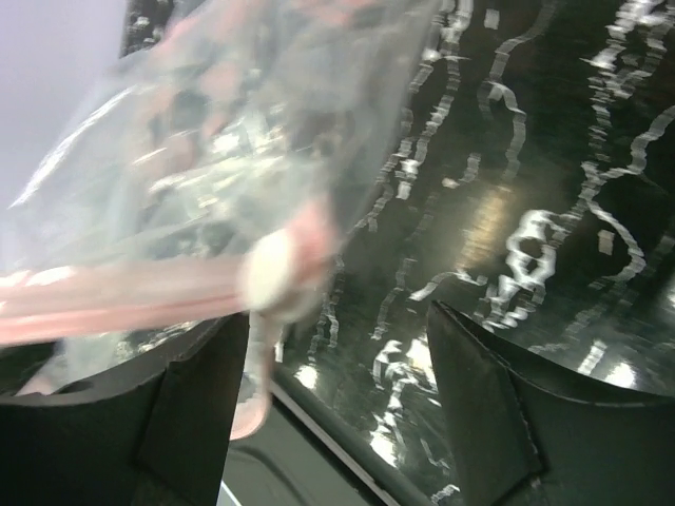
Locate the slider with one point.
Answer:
(272, 270)

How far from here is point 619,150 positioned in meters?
0.202

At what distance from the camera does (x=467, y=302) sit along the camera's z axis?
253mm

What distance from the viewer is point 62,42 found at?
49.9 centimetres

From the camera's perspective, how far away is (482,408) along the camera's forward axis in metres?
0.093

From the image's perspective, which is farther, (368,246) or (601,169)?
(368,246)

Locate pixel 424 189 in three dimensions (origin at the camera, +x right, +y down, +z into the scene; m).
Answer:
(0.054, -0.044, 0.267)

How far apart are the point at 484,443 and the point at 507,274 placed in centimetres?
16.2

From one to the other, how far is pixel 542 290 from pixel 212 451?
19.0cm

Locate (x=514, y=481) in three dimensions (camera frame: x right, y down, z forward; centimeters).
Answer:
(3.2, 4.2, 7.7)

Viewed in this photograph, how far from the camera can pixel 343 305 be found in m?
0.314

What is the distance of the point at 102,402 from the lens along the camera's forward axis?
0.062 m

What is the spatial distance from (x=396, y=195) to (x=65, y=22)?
1.598 ft

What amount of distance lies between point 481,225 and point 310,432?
0.221m

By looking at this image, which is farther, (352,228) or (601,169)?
(352,228)

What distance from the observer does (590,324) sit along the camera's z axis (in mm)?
213

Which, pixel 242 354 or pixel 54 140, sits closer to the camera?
pixel 242 354

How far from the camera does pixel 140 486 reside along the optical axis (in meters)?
0.071
